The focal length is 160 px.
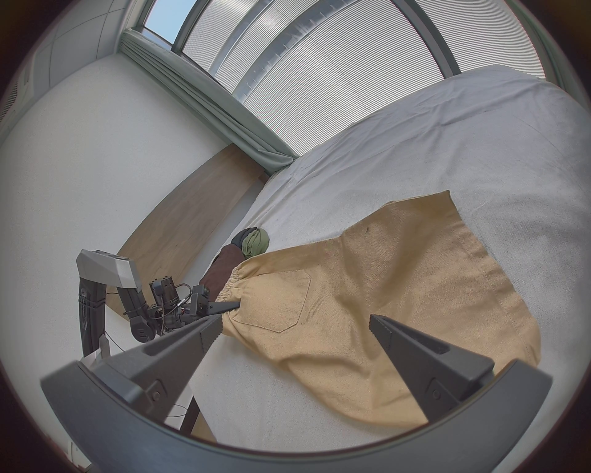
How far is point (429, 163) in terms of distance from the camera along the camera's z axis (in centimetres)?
24.2

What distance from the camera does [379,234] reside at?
0.198m

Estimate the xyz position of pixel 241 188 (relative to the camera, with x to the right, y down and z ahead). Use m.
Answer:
(-0.425, -0.386, 1.214)

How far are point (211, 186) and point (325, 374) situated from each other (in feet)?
4.004

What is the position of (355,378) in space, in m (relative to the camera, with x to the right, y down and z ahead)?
(0.067, 0.155, 0.133)

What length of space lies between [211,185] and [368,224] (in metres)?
1.150

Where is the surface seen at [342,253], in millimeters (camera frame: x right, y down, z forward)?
(78, 26, 251)

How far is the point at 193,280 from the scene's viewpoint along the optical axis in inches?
33.47

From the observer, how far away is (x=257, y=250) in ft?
1.627

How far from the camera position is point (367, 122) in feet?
2.282

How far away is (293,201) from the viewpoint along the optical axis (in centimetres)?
60.6

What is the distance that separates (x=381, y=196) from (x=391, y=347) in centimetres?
29.4

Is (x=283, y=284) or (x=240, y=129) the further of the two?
(x=240, y=129)

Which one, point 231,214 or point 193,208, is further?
point 231,214

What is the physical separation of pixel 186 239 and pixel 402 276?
1054 mm

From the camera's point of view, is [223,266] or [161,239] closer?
[223,266]

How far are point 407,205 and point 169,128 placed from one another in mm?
1567

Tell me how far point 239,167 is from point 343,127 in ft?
2.906

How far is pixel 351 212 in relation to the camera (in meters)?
0.325

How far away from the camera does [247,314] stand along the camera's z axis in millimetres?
265

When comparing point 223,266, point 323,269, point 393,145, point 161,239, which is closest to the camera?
point 323,269

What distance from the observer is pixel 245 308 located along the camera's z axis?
276 mm

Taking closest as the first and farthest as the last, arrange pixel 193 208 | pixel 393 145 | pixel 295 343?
pixel 295 343
pixel 393 145
pixel 193 208
